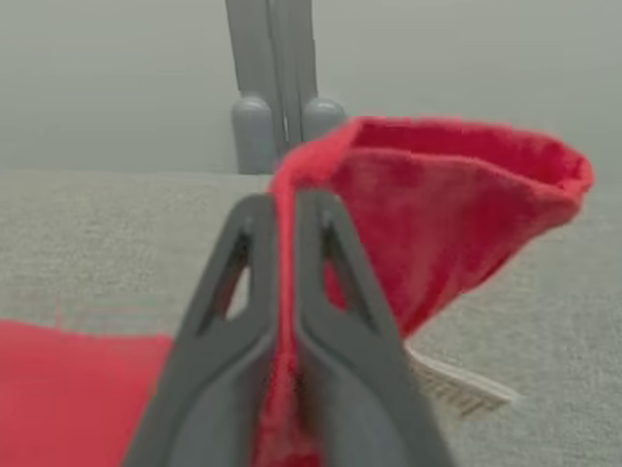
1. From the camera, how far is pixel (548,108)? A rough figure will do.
about 69 centimeters
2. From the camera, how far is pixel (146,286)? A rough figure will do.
about 38 centimeters
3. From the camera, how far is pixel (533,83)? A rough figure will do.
about 67 centimeters
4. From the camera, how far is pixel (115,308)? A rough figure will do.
about 37 centimeters
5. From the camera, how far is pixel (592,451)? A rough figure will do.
about 31 centimeters
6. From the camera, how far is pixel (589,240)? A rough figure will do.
about 40 centimeters
